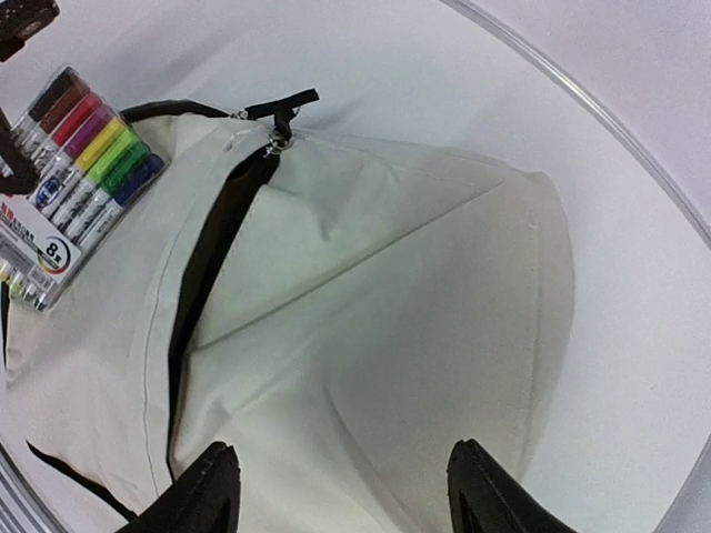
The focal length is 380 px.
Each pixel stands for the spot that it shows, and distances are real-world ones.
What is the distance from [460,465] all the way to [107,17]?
571 mm

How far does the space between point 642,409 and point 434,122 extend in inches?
13.82

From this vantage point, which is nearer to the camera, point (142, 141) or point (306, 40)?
point (142, 141)

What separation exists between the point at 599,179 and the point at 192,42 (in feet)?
1.481

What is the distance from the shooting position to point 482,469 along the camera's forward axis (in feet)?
0.244

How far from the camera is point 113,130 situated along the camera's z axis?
8.06 inches

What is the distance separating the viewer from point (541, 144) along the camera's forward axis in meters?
0.331

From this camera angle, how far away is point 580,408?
28.5cm

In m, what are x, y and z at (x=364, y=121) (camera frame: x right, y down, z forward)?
(0.016, -0.131, 0.327)

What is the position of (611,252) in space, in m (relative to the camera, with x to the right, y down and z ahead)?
(0.257, -0.015, 0.313)

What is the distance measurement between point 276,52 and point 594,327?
40.6 cm

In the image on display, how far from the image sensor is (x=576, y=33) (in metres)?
0.321

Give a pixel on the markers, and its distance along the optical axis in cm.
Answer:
(72,178), 19.9 cm

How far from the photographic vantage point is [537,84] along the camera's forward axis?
34.5 centimetres

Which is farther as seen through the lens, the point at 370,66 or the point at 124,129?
the point at 370,66

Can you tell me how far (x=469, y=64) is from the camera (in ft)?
1.133

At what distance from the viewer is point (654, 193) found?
32.8 centimetres

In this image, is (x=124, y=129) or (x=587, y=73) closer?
(x=124, y=129)
